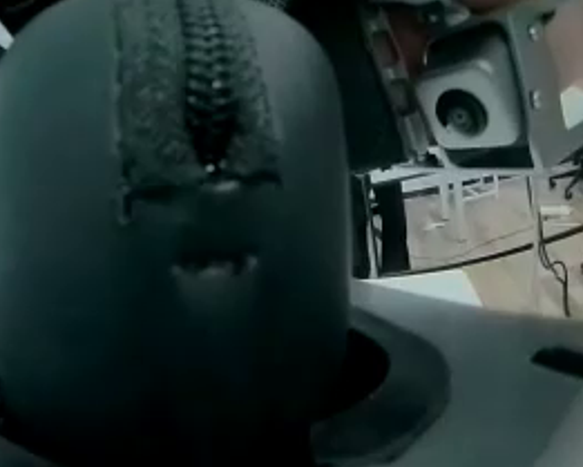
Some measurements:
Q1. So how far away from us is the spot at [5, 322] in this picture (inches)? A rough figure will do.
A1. 2in

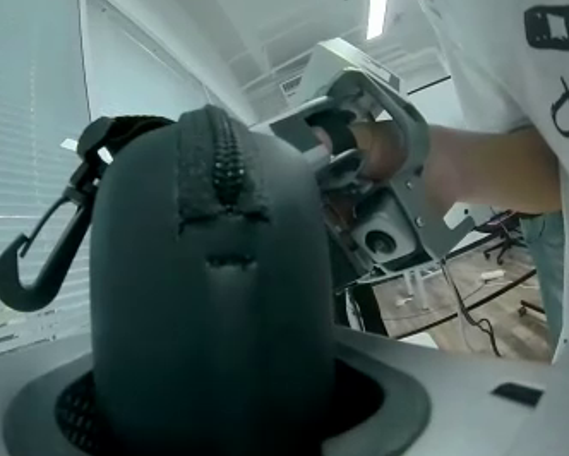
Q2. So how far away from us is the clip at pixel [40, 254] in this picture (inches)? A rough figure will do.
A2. 13in

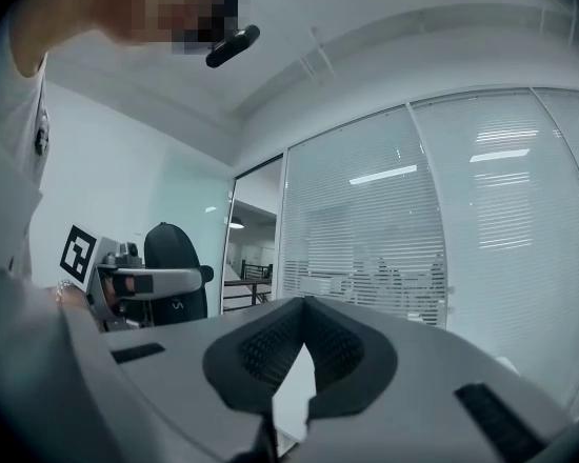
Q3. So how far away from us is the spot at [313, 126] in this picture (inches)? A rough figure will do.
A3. 49in

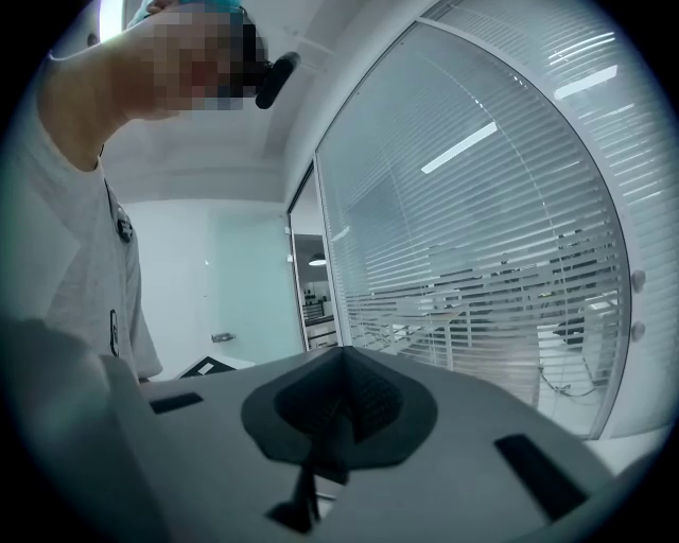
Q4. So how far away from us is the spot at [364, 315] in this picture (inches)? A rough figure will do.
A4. 29in

